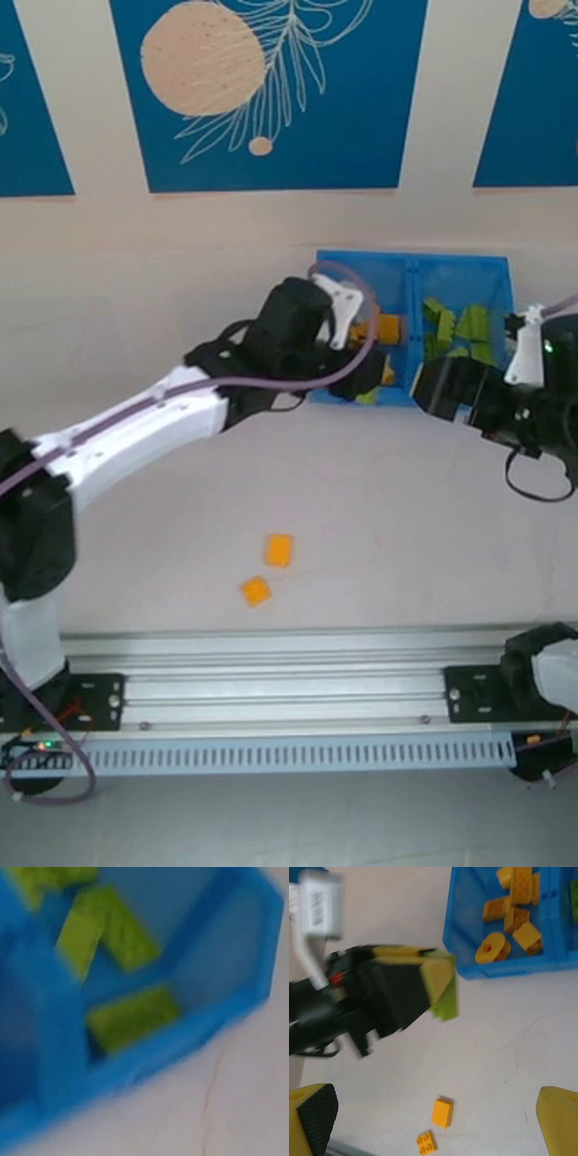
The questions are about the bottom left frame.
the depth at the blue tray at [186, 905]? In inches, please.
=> Estimated at 14.4 in.
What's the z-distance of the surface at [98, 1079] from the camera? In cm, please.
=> About 28.4 cm from the camera.
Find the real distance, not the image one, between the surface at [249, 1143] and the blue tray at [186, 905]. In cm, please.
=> 15.7 cm
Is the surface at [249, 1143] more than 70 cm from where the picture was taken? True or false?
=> false
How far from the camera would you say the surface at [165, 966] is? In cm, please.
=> Estimated at 40.0 cm.
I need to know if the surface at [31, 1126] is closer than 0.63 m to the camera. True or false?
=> true
